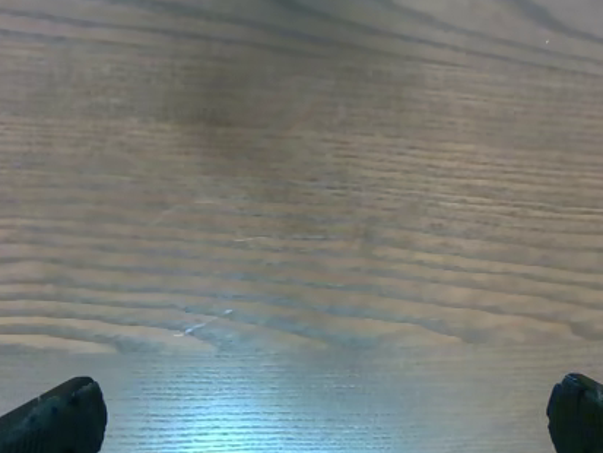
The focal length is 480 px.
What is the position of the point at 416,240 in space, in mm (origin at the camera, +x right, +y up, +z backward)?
(78, -9, -315)

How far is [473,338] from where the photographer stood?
1.028ft

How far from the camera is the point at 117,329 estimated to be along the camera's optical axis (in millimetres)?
296

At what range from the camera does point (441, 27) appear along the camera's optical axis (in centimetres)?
32.8

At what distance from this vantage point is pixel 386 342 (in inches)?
12.15

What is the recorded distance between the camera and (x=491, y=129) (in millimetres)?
326

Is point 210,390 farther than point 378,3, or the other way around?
point 378,3

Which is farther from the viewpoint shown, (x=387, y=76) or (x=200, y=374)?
(x=387, y=76)

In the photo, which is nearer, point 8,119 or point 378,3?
point 8,119

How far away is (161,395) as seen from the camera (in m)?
0.29

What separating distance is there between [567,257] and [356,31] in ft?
0.71

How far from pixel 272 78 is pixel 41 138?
0.486 ft

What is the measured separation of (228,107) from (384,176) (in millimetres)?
112

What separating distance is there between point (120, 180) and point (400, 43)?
207 mm

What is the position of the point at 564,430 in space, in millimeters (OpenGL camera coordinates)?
(51, -40, -88)

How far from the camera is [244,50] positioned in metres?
0.32

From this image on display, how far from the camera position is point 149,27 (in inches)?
12.27

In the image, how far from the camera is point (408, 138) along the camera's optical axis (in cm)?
32.0

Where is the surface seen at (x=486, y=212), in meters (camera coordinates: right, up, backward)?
(0.128, 0.010, -0.321)

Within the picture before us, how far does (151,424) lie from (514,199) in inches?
11.03

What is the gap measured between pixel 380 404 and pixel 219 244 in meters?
0.15
